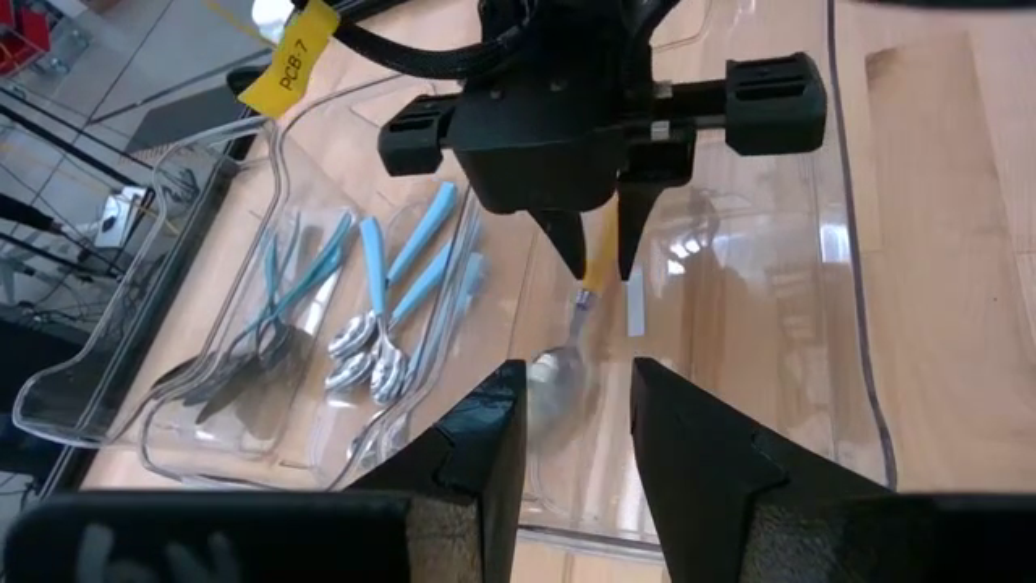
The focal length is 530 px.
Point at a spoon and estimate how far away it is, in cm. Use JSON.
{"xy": [353, 337], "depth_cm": 38.6}
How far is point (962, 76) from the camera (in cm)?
27.3
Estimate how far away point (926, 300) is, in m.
0.23
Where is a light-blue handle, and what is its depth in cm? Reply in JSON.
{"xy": [444, 203], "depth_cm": 40.6}
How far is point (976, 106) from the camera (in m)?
0.26
